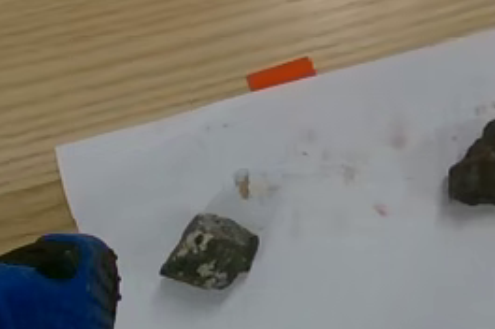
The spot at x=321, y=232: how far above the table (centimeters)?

about 0.0 centimeters

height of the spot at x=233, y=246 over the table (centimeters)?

about 1.8 centimeters

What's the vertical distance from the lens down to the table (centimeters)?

about 22.2 centimeters

